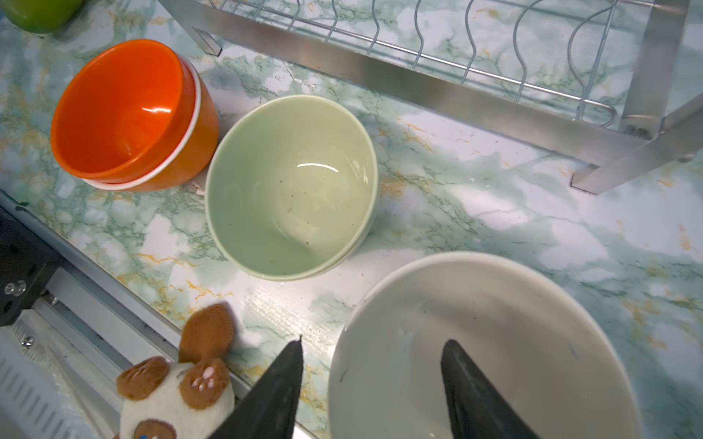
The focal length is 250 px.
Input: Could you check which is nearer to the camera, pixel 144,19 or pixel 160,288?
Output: pixel 160,288
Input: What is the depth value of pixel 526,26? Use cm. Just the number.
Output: 22.7
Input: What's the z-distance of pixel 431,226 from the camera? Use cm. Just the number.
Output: 20.1
